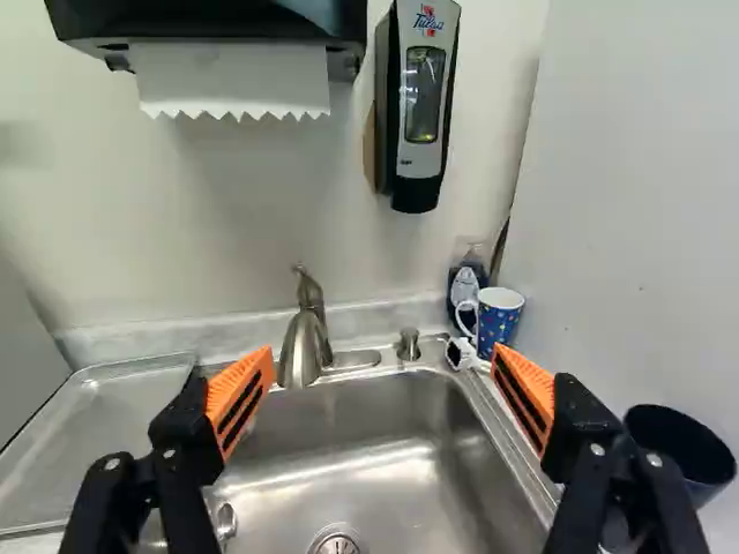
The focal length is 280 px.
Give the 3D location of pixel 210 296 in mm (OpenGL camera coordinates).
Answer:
(-360, -17, -583)

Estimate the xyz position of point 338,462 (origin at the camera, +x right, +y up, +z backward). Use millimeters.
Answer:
(-89, -377, -594)

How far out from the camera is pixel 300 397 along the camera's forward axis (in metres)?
0.55

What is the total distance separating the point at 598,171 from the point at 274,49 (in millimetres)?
439

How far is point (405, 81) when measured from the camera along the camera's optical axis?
407 mm

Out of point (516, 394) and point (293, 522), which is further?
point (293, 522)

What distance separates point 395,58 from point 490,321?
47.3 cm

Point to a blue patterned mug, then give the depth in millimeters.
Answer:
[497, 324], 546 millimeters

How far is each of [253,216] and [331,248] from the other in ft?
0.54

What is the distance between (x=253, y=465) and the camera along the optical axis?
0.56 meters

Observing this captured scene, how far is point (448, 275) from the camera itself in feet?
2.13

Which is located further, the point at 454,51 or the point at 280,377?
the point at 454,51

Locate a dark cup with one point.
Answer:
[693,471]

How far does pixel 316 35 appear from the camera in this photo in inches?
10.97

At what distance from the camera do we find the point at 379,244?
615 millimetres

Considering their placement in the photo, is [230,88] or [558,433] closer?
[558,433]

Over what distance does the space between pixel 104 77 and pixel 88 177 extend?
15.8 cm

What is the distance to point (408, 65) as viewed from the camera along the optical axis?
398 mm

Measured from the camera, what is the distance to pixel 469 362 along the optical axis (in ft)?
1.83
